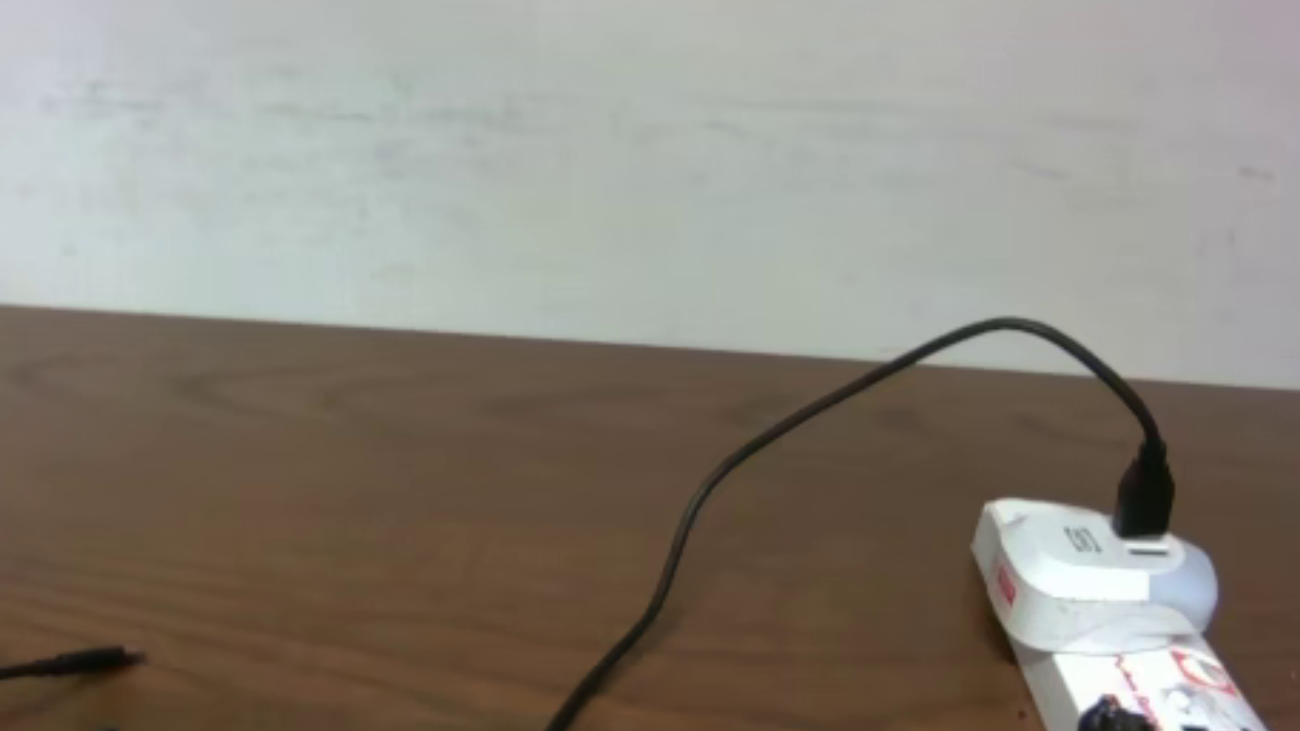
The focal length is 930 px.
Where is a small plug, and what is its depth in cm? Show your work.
Location: (1144, 493)
Endpoints: (1137, 535), (1156, 440)
Size in pixels = √((1156 − 1137)² + (535 − 440)²) = 97 px
True size ≈ 3.5 cm
Distance from the camera = focal length × true size / size in pixels = 930 × 3.5 / 97 = 33.6 cm
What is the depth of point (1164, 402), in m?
0.547
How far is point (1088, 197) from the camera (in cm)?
53.4
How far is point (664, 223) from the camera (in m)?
0.574
